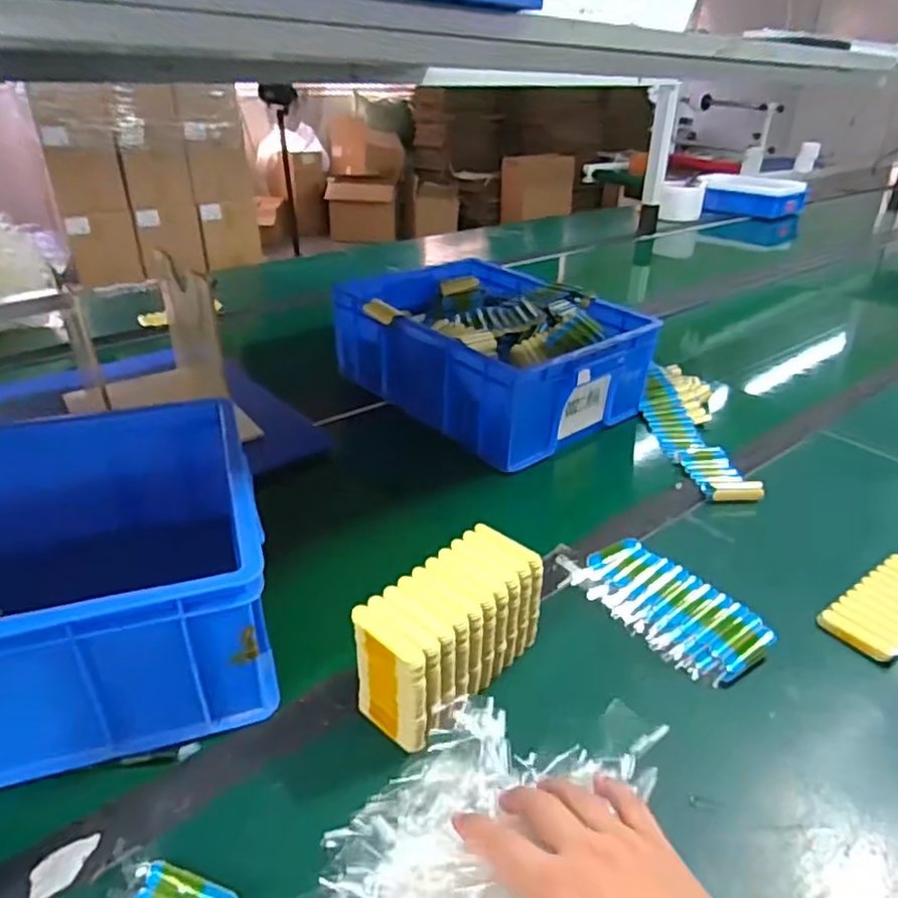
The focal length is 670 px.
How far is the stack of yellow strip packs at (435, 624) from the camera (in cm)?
52.9
